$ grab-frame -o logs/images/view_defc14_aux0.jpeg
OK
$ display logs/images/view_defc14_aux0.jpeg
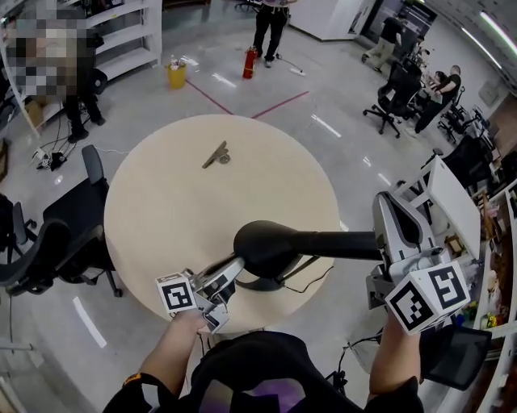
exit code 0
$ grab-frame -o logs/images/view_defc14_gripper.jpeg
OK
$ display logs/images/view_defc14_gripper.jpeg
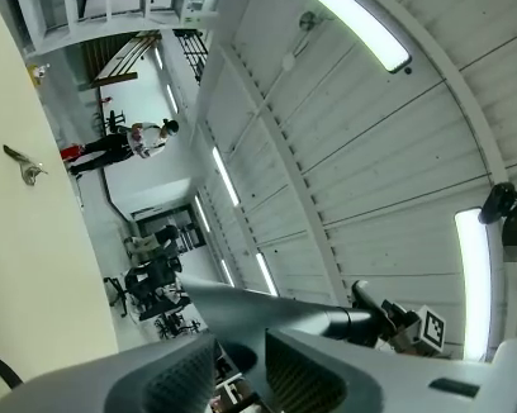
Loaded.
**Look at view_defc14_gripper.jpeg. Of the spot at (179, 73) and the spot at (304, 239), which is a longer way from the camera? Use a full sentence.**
Of the spot at (179, 73) and the spot at (304, 239), the one farther from the camera is the spot at (179, 73).

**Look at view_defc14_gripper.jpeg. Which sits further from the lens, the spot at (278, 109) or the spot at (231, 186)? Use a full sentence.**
Checking the spot at (231, 186) against the spot at (278, 109), the farther from the camera turns out to be the spot at (231, 186).

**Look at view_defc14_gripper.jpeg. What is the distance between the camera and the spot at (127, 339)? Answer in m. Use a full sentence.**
The spot at (127, 339) sits 1.99 meters from the camera.

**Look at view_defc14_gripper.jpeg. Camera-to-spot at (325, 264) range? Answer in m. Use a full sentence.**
The camera sees the spot at (325, 264) at a depth of 2.39 meters.

